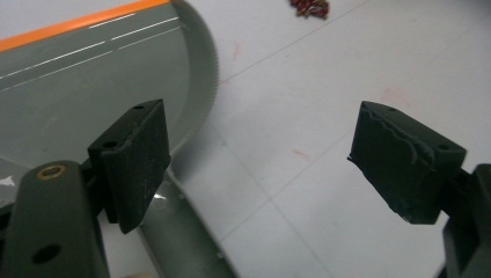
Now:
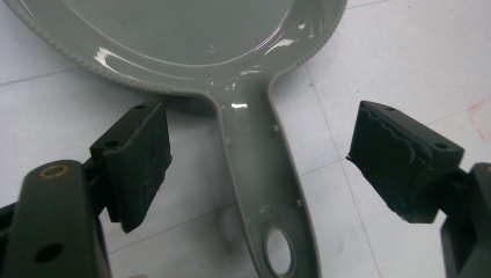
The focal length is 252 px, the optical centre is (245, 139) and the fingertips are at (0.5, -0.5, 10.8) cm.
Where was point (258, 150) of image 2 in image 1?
[176, 220]
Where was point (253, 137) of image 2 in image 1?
[169, 210]
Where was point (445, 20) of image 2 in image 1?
[320, 56]
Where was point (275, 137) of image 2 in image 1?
[185, 205]
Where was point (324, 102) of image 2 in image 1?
[240, 154]
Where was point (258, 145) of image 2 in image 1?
[175, 216]
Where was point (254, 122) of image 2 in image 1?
[167, 196]
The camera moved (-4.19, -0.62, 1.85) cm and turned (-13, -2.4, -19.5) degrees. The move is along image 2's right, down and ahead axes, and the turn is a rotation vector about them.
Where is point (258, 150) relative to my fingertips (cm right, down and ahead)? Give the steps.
Match in image 1: (176, 220)
Lens distortion: small
With the camera's turn undone = (176, 220) rotated by (13, 2.4, 19.5) degrees = (177, 136)
Shift in x = 177 - 258 = -81 px
Pixels from centre = 177 - 245 = -68 px
Depth = (focal length * move right - pixels from centre * move ahead) / shift = (252 * (-4.19) - (-68) * 1.85) / (-81) = (-1055.88 - (-125.8)) / (-81) = -930.08 / (-81) = 11.5 cm
Right of the camera = (x - centre x) * depth / focal length = (258 - 245) * 11.5 / 252 = 0.6 cm
Down from the camera = (y - centre y) * depth / focal length = (150 - 139) * 11.5 / 252 = 0.5 cm
Offset = (right, down, depth) - fingertips = (0.6, 0.5, 11.5) - (0.5, -0.5, 10.8) = (0.1, 1.0, 0.7) cm
If I closed now, would that point be between the fingertips? maybe
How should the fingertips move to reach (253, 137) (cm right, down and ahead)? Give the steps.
Match in image 1: (169, 210)
Lens distortion: small
With the camera's turn undone = (169, 210) rotated by (13, 2.4, 19.5) degrees = (173, 125)
Shift in x = 173 - 253 = -80 px
Pixels from centre = 173 - 245 = -72 px
Depth = (focal length * move right - pixels from centre * move ahead) / shift = (252 * (-4.19) - (-72) * 1.85) / (-80) = (-1055.88 - (-133.2)) / (-80) = -922.68 / (-80) = 11.5 cm
Right of the camera = (x - centre x) * depth / focal length = (253 - 245) * 11.5 / 252 = 0.4 cm
Down from the camera = (y - centre y) * depth / focal length = (137 - 139) * 11.5 / 252 = -0.1 cm
Offset = (right, down, depth) - fingertips = (0.4, -0.1, 11.5) - (0.5, -0.5, 10.8) = (-0.1, 0.4, 0.7) cm
If I closed now, would that point be between the fingertips? maybe
